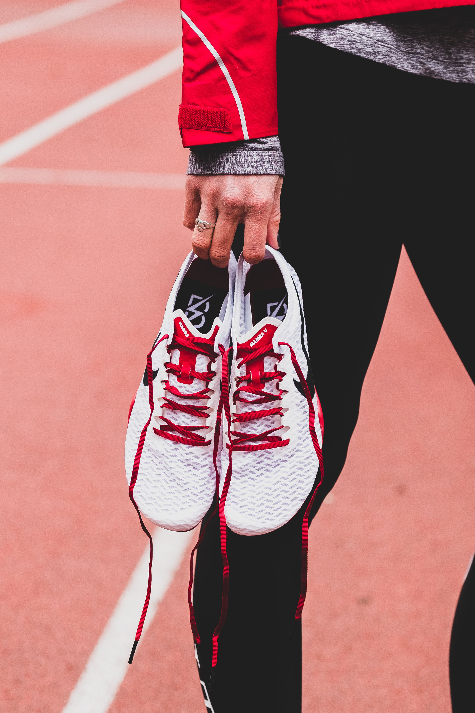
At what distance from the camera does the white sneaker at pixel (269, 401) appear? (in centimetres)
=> 85.9 cm
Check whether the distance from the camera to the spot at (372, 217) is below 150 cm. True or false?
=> true
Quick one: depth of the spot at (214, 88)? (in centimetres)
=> 78.2 cm
